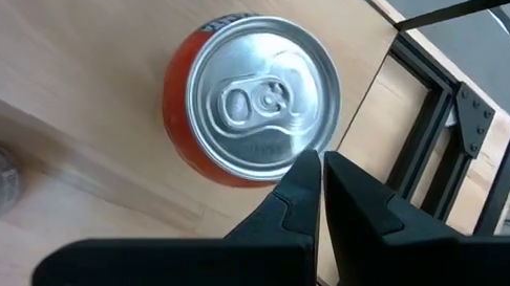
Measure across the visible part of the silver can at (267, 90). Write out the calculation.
Physical span ≈ 5.8 cm
Edge pixels: (195, 137), (327, 52)
Apparent span = sqrt((327 - 195)^2 + (137 - 52)^2) = 157 px
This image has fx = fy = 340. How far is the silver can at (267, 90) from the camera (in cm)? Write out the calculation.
Depth = focal length * physical span / apparent span = 340 * 5.8 / 157 = 12.6 cm
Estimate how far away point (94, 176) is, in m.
0.236
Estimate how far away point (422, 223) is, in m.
0.062
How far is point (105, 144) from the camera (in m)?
0.200
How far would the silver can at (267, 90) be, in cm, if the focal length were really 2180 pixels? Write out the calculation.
Depth = focal length * physical span / apparent span = 2180 * 5.8 / 157 = 80.5 cm
